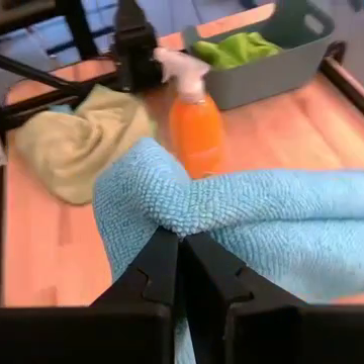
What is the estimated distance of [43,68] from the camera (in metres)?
2.362

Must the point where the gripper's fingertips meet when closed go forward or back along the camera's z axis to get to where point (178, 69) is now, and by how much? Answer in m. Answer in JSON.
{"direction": "forward", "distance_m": 0.319}

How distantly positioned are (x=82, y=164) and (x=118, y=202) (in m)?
0.528

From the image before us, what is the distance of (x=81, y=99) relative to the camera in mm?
774

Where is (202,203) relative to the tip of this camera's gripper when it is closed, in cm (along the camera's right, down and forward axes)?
(0.7, -1.1, 0.0)

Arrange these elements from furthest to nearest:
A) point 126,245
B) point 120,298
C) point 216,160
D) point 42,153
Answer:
point 42,153
point 216,160
point 126,245
point 120,298

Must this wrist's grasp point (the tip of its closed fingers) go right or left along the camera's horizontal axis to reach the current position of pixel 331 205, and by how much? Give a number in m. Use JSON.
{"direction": "right", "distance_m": 0.058}

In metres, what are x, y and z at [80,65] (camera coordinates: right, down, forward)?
(-0.282, -0.324, 0.883)

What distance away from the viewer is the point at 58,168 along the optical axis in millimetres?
620

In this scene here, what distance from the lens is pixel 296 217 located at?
0.417 ft

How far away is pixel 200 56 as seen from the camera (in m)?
0.705

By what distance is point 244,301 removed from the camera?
6.1 centimetres

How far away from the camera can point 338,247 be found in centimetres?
13.2

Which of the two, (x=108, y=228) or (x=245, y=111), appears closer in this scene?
(x=108, y=228)

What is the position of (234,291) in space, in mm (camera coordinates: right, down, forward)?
(10, 21, 64)

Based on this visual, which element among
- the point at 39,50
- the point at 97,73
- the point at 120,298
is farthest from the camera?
the point at 39,50

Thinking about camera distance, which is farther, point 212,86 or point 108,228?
point 212,86

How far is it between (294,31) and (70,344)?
848mm

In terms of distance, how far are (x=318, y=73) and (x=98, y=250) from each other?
1.982 ft

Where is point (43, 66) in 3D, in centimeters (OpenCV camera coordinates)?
(-104.7, -87.9, 238.5)

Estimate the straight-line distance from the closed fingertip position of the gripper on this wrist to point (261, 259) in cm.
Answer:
3.0

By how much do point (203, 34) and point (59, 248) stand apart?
2.157ft

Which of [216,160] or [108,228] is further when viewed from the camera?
[216,160]

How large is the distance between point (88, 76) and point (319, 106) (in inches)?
22.13

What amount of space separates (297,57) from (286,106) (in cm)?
10.3

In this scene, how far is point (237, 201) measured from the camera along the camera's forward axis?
115 mm

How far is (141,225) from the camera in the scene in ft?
0.368
